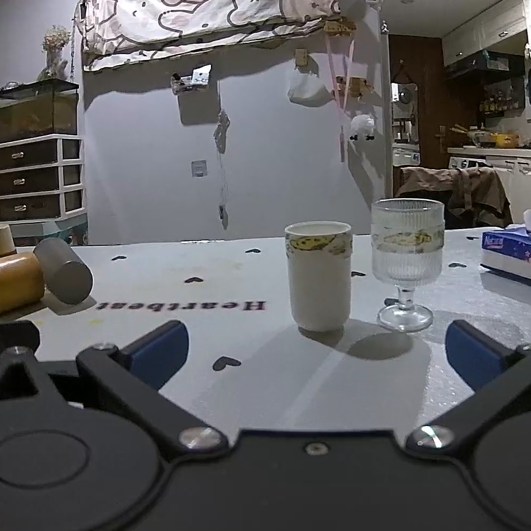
how wide would u say the white cup at 318,248 is
about 0.058 meters
The white cup at 318,248, length end to end?
about 0.108 meters
How far from the camera would you say the blue tissue pack is?
about 0.474 meters
